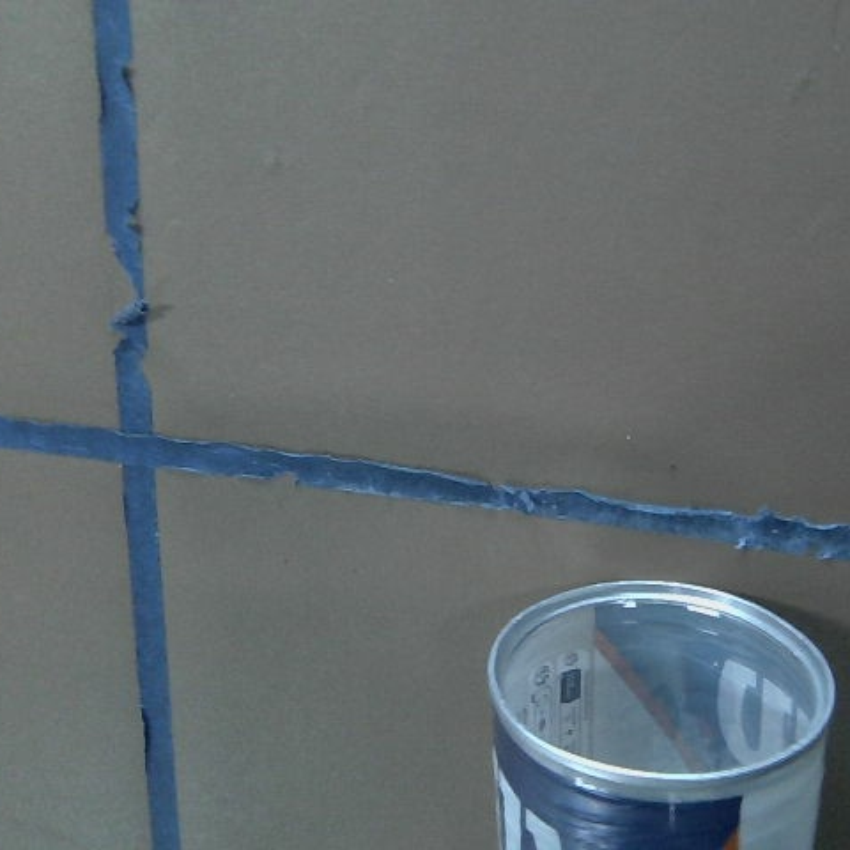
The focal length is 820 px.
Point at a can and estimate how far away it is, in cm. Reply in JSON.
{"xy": [664, 707], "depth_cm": 22.4}
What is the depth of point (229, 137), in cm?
20.4
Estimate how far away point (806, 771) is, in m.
0.165
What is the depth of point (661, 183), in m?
0.192
